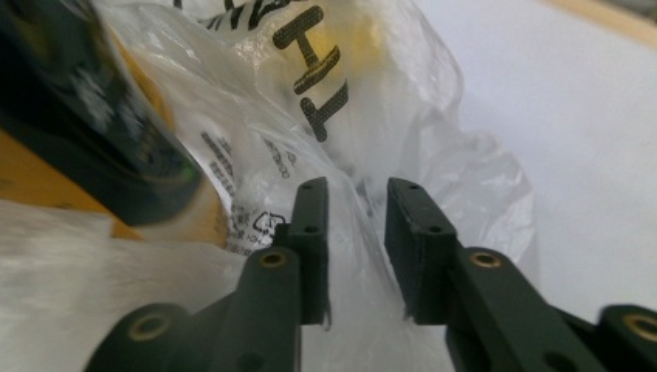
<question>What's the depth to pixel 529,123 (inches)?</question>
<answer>6.6in.</answer>
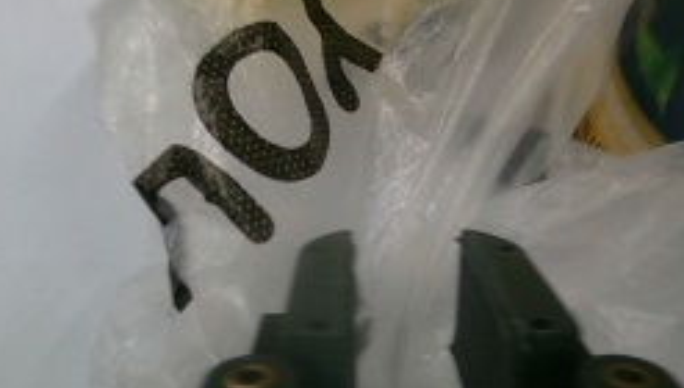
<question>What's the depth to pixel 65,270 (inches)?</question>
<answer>5.7in.</answer>
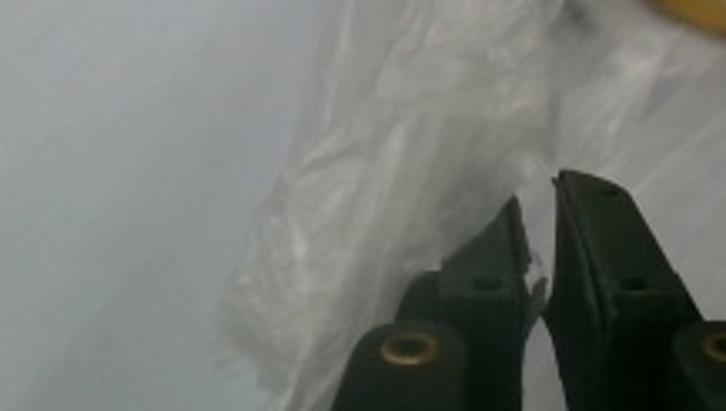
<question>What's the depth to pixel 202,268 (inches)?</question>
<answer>6.7in.</answer>
